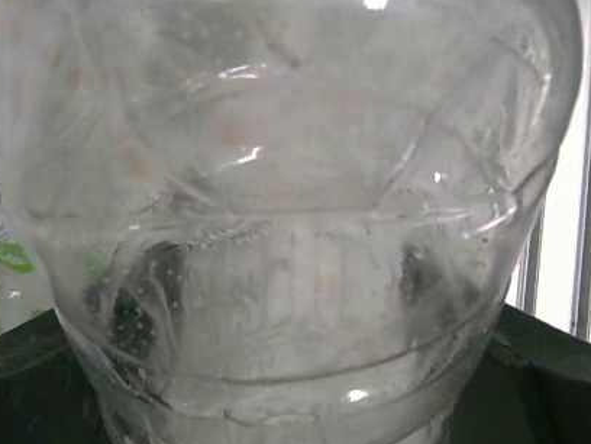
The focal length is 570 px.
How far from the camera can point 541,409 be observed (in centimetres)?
6.8

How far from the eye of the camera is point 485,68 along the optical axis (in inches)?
12.22

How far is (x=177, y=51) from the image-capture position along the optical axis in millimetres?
295

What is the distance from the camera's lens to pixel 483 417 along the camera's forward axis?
0.281 feet

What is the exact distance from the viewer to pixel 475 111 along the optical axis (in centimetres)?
30.8

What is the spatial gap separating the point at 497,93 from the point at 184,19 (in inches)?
6.95

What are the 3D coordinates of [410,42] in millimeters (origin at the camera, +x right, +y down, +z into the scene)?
(63, -98, 305)

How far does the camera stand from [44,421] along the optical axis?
2.93 inches

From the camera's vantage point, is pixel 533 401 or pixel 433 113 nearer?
pixel 533 401

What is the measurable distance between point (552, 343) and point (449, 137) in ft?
0.752

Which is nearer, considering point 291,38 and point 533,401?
point 533,401

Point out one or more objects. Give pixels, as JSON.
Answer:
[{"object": "colourless bottle", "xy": [291, 169]}]

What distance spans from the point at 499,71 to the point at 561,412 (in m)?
0.282

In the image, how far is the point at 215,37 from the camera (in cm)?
29.6

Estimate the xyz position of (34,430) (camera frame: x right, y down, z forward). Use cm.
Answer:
(-3.3, 2.6, 7.2)

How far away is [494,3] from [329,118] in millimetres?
122

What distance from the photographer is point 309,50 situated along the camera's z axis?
0.298 meters

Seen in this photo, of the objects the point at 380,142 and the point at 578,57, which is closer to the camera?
the point at 380,142
